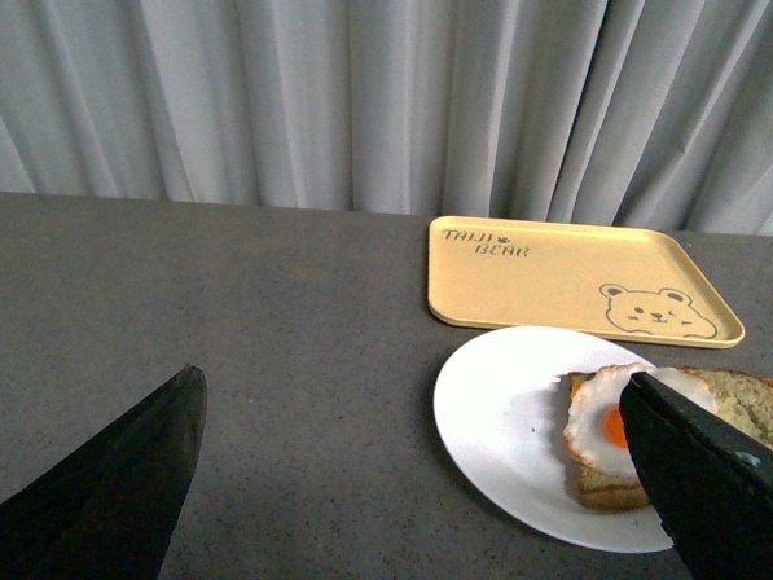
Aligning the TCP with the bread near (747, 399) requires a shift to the right.
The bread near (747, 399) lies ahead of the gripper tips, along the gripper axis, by 7.4 inches.
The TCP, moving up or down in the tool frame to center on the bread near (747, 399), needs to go 7.2 inches down.
